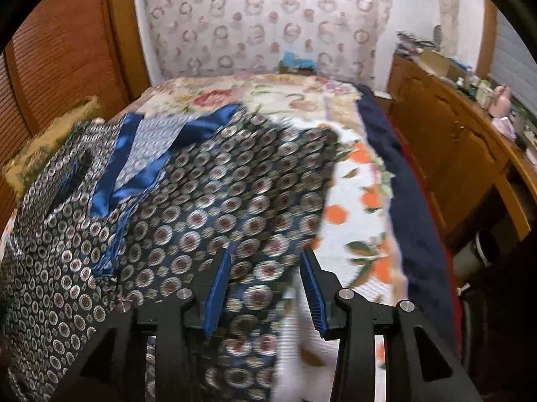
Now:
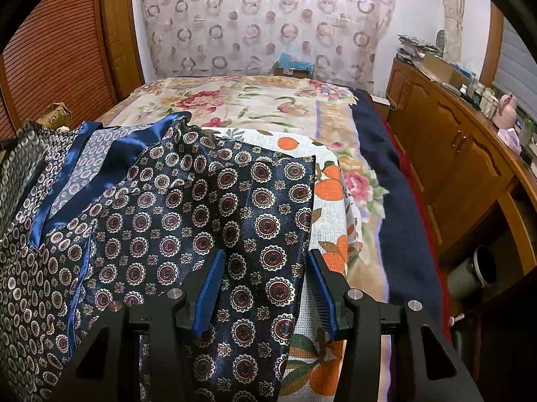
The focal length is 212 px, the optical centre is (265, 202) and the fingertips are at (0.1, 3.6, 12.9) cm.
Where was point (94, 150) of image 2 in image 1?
[150, 134]
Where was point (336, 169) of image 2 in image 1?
[361, 150]
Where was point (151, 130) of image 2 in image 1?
[217, 116]
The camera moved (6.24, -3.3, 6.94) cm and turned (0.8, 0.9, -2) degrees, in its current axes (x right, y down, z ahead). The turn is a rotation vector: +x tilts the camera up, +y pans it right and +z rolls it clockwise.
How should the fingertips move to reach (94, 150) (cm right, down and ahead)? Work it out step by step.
Same point in image 1: (150, 134)
Lens distortion: too large to triangulate
Depth by eye ~ 21.0 cm
Right of the camera ~ -23.1 cm
Down from the camera ~ -7.0 cm
From the fingertips = (right, down, depth) - fingertips = (-23.1, -7.0, 21.0) - (0.1, 3.6, 12.9) = (-23.2, -10.6, 8.1) cm
Between the fingers? no
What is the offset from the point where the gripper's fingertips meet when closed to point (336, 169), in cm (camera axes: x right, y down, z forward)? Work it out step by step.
Same point in image 1: (361, 150)
Lens distortion: too large to triangulate
Depth by eye ~ 18.2 cm
Right of the camera ~ 6.4 cm
Down from the camera ~ -3.0 cm
From the fingertips = (right, down, depth) - fingertips = (6.4, -3.0, 18.2) - (0.1, 3.6, 12.9) = (6.3, -6.6, 5.3) cm
Between the fingers? no
